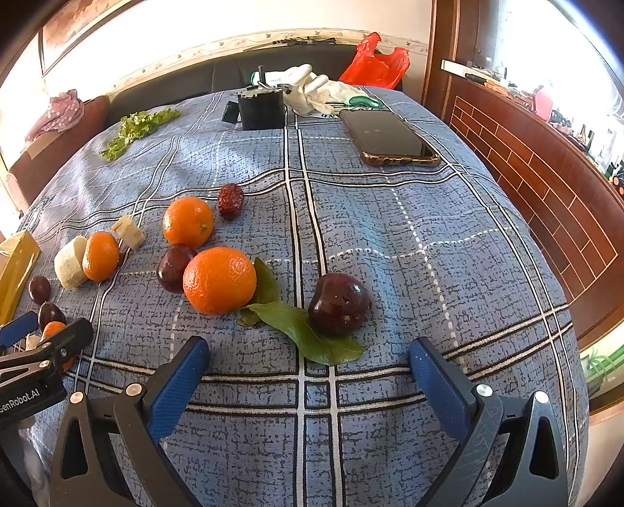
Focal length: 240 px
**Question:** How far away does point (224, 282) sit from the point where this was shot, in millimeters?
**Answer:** About 101mm.

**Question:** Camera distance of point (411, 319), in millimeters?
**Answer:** The camera is 110mm from point (411, 319).

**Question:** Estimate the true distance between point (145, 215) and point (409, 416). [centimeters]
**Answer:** It's about 23.9cm.

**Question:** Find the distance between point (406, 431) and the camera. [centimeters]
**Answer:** Looks like 7.8cm.

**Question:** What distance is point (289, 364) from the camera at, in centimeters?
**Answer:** About 10.3cm.

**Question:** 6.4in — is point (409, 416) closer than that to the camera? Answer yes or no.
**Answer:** yes

